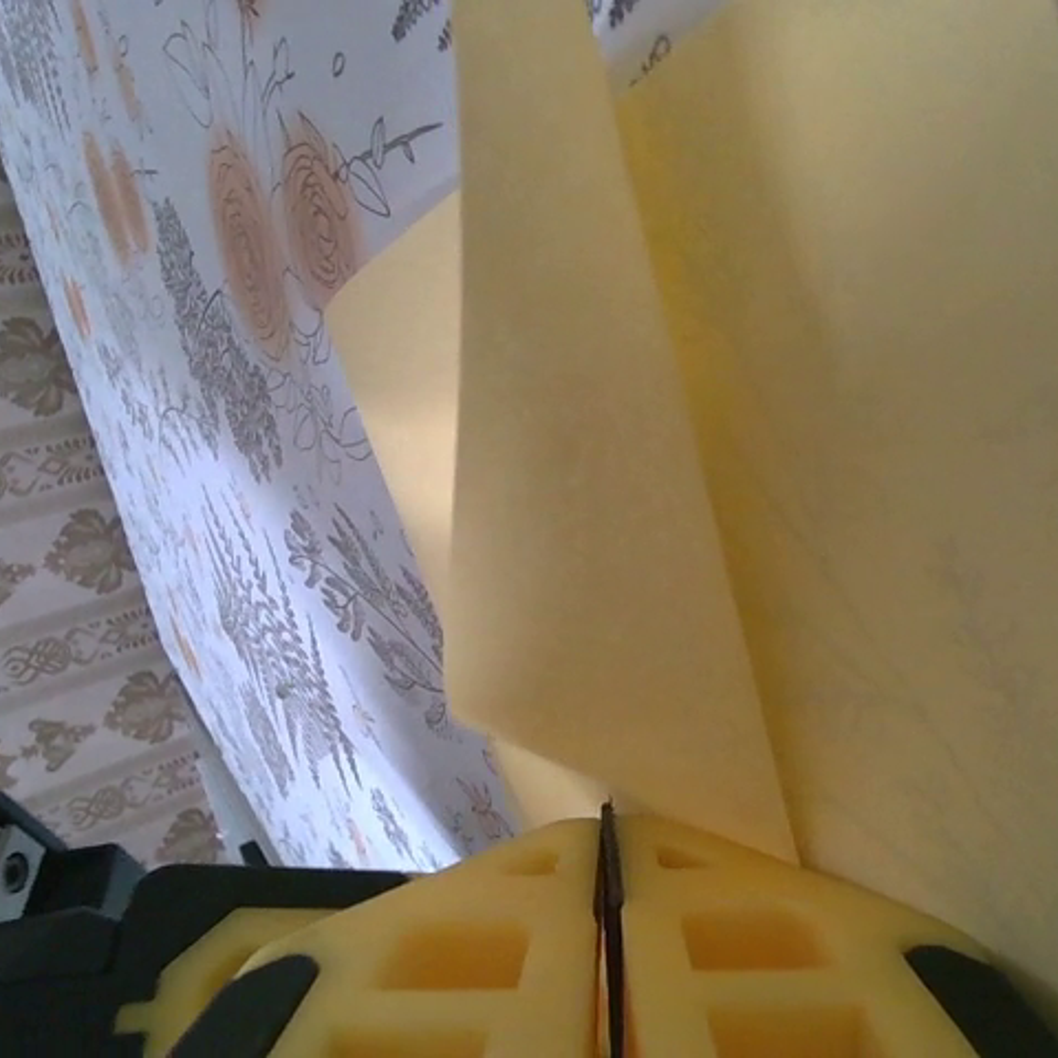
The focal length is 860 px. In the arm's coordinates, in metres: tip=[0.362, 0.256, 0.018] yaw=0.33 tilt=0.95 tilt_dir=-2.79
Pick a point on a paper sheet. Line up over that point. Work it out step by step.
Paper sheet: pixel (869, 214)
Going straight down, the gripper lands at: (662, 826)
Offset right in the picture ~ 0.021 m
Offset up in the picture ~ 0.067 m
Picture right, in the arm's axes = (cos(yaw), sin(yaw)) = (cos(0.33), sin(0.33)) = (0.946, 0.324)
Picture up, in the arm's axes = (-sin(yaw), cos(yaw)) = (-0.324, 0.946)
Move = offset right * picture right + offset up * picture up = 0.021 * (0.946, 0.324) + 0.067 * (-0.324, 0.946) = (-0.002, 0.070) m
Target = tip + move = (0.362, 0.256) + (-0.002, 0.070) = (0.360, 0.326) m
Distance to move = sqrt((-0.002)**2 + 0.070**2) = 0.070 m
Lined up already (within 0.02 m)? 0.070 >= 0.02, so no
